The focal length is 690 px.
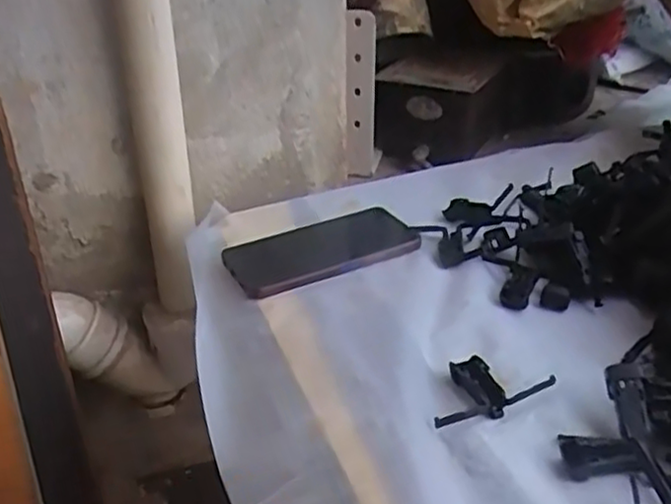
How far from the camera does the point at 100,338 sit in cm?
74.5

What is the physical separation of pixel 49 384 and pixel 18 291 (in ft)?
0.36

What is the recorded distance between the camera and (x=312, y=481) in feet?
1.33

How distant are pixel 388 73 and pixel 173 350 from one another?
1.351ft

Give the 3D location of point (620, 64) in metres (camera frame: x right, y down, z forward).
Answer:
(0.456, -0.300, 1.109)

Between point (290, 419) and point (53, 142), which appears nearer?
point (290, 419)

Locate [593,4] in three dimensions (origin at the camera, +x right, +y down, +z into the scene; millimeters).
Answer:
(298, -285, 797)

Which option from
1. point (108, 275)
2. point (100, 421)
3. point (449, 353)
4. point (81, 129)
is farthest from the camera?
point (100, 421)

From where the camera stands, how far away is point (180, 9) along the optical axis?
634 millimetres

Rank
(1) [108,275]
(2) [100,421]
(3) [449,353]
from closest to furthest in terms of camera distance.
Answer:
(3) [449,353], (1) [108,275], (2) [100,421]

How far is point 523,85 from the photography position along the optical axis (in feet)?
2.89

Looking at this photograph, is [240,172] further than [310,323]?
Yes

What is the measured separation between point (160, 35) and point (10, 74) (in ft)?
0.52

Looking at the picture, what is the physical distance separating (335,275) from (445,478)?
0.23 metres

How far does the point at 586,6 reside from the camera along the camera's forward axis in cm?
78.4

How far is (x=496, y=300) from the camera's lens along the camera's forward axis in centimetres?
53.1

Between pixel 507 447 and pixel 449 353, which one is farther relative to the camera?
pixel 449 353

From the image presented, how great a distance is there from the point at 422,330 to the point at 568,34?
0.54 metres

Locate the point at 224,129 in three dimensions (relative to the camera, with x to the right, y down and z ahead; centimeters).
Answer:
(-11.8, -12.9, 72.5)

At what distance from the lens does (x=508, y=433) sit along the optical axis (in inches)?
16.41

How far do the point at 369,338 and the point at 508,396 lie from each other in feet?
0.35

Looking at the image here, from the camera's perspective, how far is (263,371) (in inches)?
19.35

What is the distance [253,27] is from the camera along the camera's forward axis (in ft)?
2.18
